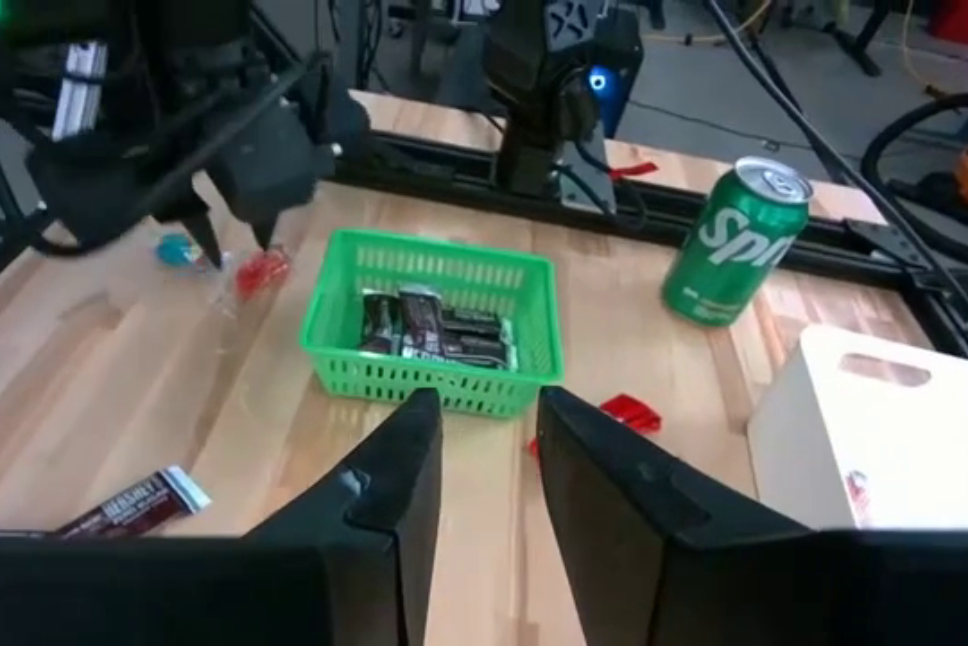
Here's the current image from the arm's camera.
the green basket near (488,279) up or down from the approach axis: down
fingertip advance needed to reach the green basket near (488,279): 30.5 centimetres
